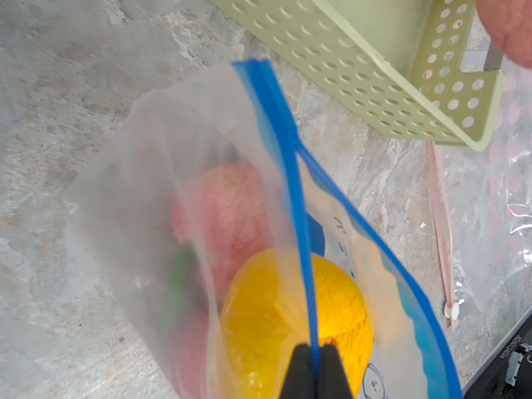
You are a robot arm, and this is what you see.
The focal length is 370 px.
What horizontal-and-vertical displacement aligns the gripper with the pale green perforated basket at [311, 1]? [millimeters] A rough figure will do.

left: 3, then up: 68

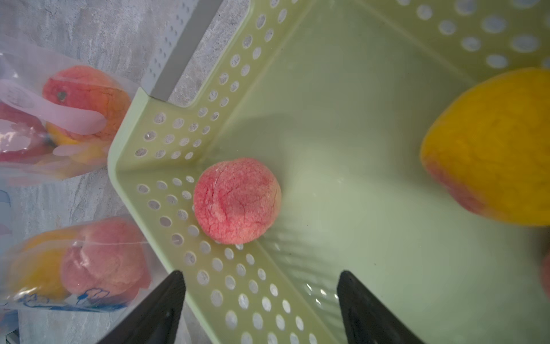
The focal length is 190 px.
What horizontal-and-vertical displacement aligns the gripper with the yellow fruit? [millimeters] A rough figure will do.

right: 106, then up: 59

